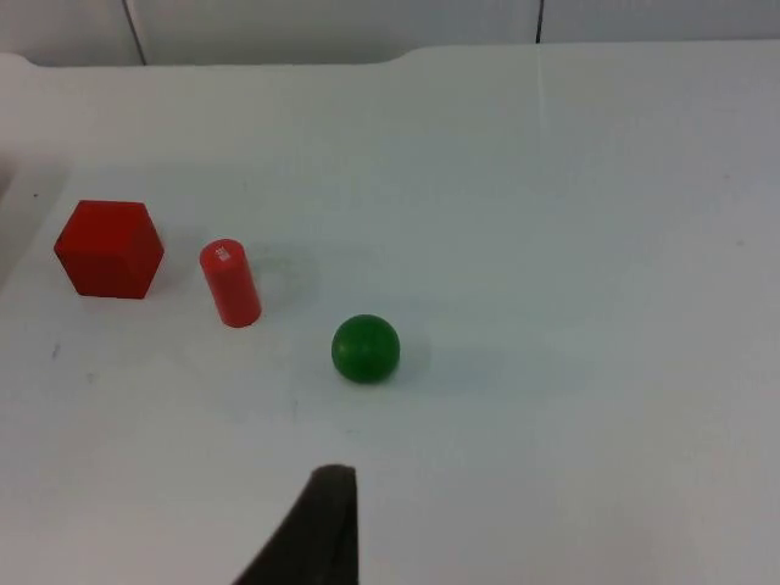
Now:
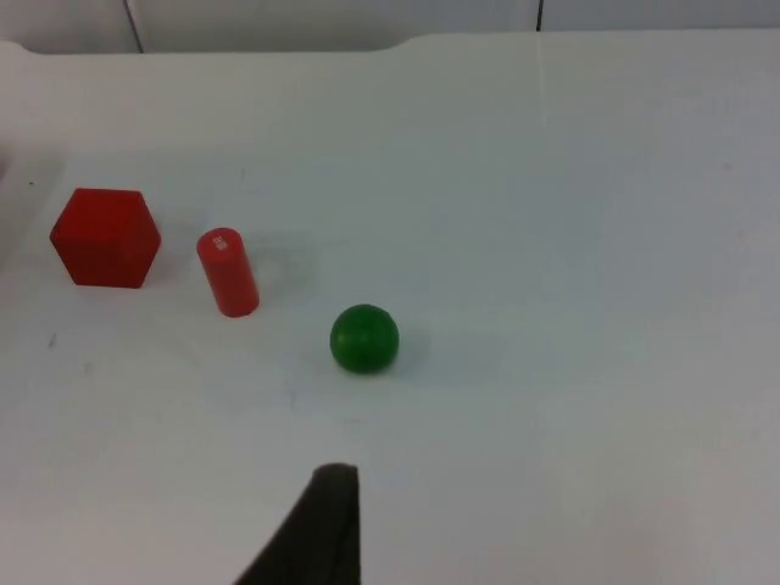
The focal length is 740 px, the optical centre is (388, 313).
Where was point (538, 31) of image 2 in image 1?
[538, 42]
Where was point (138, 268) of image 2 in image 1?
[141, 279]
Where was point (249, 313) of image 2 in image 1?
[251, 323]
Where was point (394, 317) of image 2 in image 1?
[395, 328]
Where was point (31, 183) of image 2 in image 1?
[34, 194]
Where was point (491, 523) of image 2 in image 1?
[493, 533]
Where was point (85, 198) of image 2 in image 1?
[89, 209]
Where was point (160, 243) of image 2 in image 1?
[163, 254]
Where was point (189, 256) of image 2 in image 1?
[192, 267]
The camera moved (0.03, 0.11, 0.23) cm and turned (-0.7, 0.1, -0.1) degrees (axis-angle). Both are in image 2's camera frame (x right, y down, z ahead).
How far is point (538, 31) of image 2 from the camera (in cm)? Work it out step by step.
Match in image 1: (538, 42)
Lens distortion: small
Without the rotation = (538, 42) rotated by (0.7, -0.1, 0.1) degrees = (538, 32)
Shift in y = 32 - 31 = 1 px, too small to triangulate
Estimated depth ~ 73.1 cm
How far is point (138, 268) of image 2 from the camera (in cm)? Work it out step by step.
Match in image 1: (141, 279)
Lens distortion: small
Without the rotation = (141, 279) rotated by (0.7, -0.1, 0.1) degrees = (139, 269)
Shift in x = 139 - 138 = 1 px, too small to triangulate
Estimated depth ~ 52.6 cm
